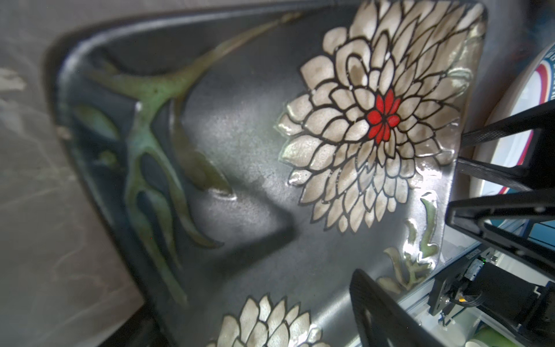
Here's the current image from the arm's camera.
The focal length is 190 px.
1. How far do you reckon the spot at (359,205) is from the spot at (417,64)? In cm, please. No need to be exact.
My estimate is 8 centimeters.
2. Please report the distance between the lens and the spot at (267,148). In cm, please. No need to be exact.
Estimated at 8 centimeters.
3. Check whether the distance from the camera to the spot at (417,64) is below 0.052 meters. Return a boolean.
false
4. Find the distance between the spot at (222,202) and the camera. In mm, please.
Somewhere near 87 millimeters.
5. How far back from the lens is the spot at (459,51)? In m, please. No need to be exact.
About 0.11 meters.
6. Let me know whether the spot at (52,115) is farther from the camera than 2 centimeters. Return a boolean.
true
